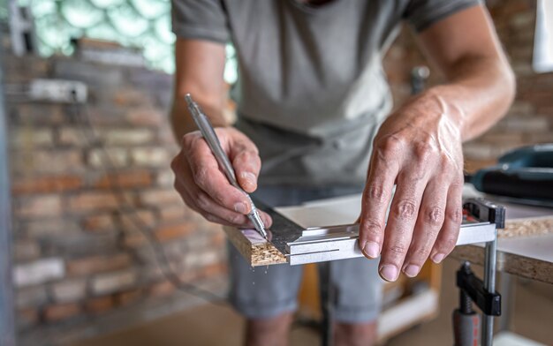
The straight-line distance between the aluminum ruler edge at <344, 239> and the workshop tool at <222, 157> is 12.5 cm.
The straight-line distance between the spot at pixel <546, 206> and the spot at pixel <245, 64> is 36.2 cm.
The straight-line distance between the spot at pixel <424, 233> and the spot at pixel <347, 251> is 5.9 cm.
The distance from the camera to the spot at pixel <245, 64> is 68.3 cm.
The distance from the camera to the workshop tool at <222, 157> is 47.3 cm.
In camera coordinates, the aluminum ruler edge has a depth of 41.9 cm.
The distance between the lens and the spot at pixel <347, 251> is 42.0 cm.
